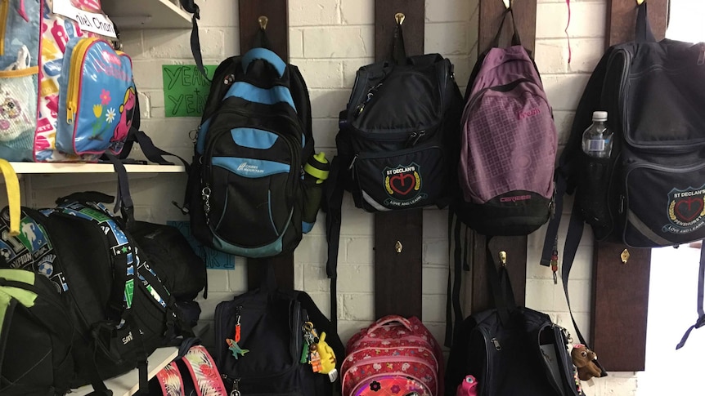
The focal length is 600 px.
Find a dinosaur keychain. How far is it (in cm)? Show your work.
Pixel: (235, 340)
Endpoints: (235, 359), (238, 310)
Span in the image = sqrt((238 - 235)**2 + (359 - 310)**2) = 49 px
Real span ~ 12.1 cm
Distance = focal length * real span / span in the image = 600 * 12.1 / 49 = 148.2 cm
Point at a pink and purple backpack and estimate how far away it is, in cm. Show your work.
Pixel: (505, 144)
Endpoints: (505, 234), (507, 11)
Span in the image = sqrt((507 - 505)**2 + (234 - 11)**2) = 223 px
Real span ~ 49.6 cm
Distance = focal length * real span / span in the image = 600 * 49.6 / 223 = 133.5 cm
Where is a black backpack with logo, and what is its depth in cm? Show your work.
Pixel: (253, 158)
Endpoints: (243, 255), (262, 47)
Span in the image = sqrt((262 - 243)**2 + (255 - 47)**2) = 209 px
Real span ~ 50.0 cm
Distance = focal length * real span / span in the image = 600 * 50.0 / 209 = 143.5 cm
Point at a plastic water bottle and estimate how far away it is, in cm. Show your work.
Pixel: (598, 137)
Endpoints: (596, 157), (599, 111)
Span in the image = sqrt((599 - 596)**2 + (157 - 111)**2) = 46 px
Real span ~ 10.5 cm
Distance = focal length * real span / span in the image = 600 * 10.5 / 46 = 137.0 cm
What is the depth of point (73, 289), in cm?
115.9
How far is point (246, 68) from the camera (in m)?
1.51
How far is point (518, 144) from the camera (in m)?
1.31
